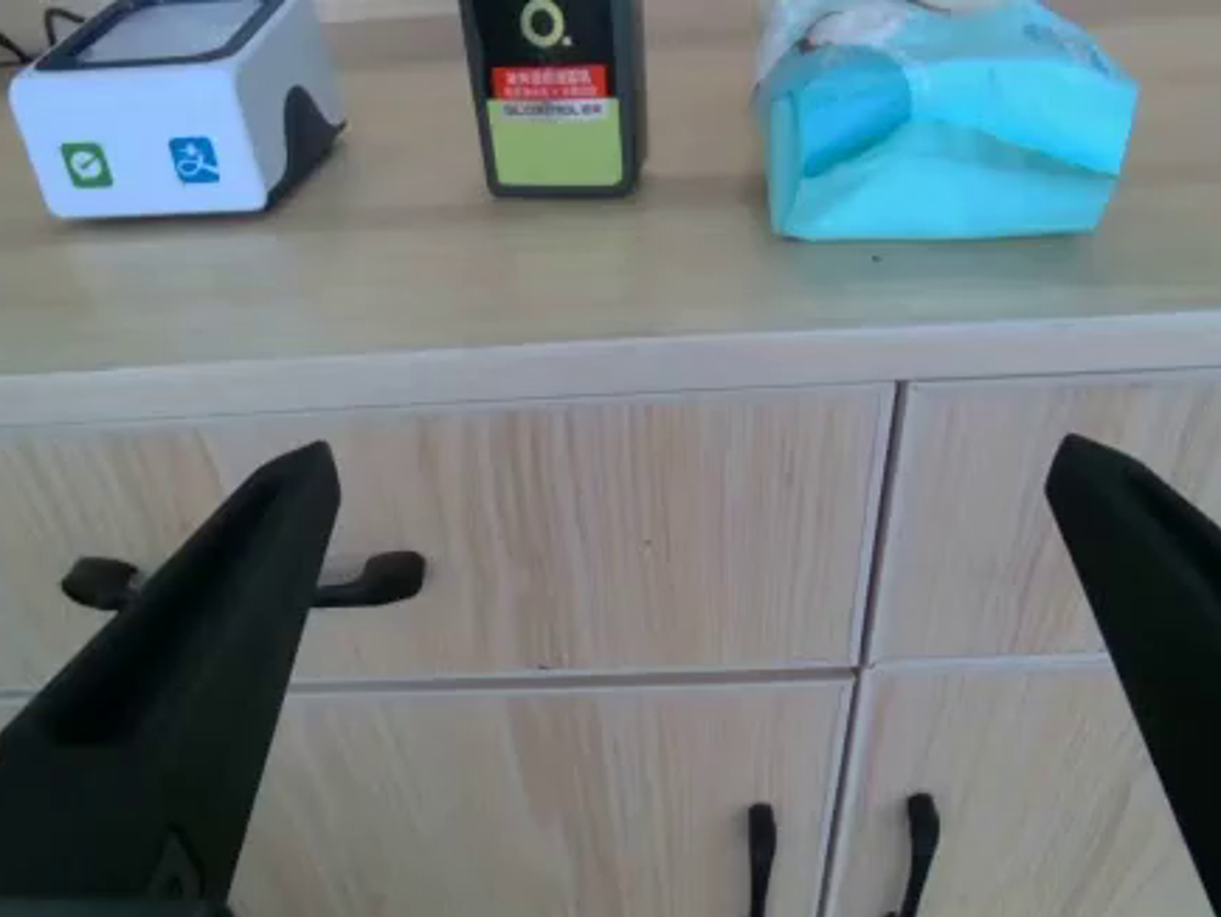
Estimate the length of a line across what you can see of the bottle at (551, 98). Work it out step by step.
Physical size ≈ 6.0 cm
Opposite edges: (474, 98), (642, 98)
Size in the image = 642 - 474 = 168 px
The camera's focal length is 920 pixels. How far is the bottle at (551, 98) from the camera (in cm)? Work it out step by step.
Depth = focal length × physical size / size in the image = 920 × 6.0 / 168 = 32.9 cm
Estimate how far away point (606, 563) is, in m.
0.307
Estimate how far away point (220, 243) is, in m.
0.341
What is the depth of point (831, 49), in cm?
26.4
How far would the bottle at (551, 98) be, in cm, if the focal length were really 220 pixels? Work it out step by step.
Depth = focal length × physical size / size in the image = 220 × 6.0 / 168 = 7.9 cm
